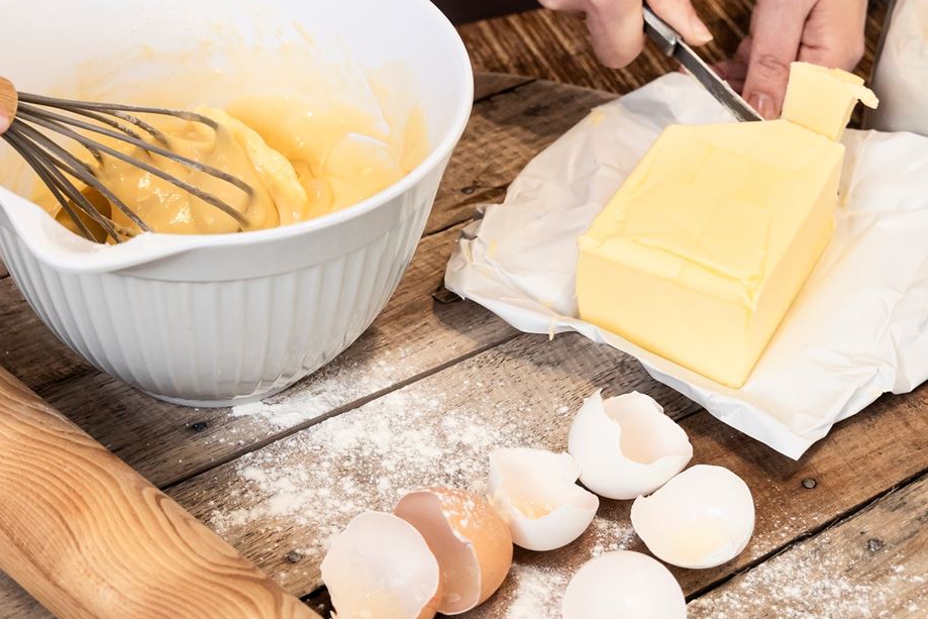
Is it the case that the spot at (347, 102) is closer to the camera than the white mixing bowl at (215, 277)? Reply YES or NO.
NO

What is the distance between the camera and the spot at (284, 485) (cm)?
That's 83.2 centimeters.

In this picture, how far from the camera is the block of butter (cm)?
About 85.6 centimeters.

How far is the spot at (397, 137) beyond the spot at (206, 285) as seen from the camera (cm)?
It's 13.8 centimeters deeper.

